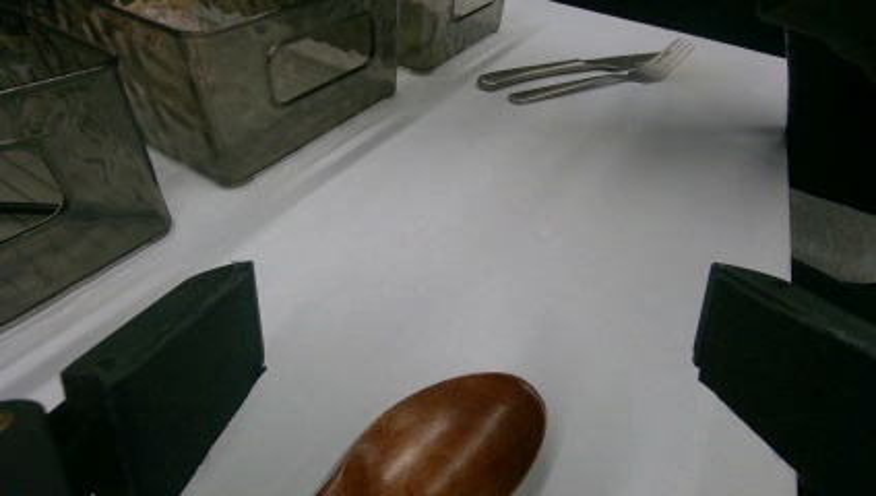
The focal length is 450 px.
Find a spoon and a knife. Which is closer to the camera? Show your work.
Spoon: pixel (451, 445), depth ≈ 13.3 cm
Knife: pixel (496, 79), depth ≈ 34.7 cm
Compare the depths: 13.3 < 34.7
Closer: spoon
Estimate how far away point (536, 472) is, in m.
0.148
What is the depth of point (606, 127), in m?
0.321
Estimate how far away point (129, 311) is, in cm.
17.4
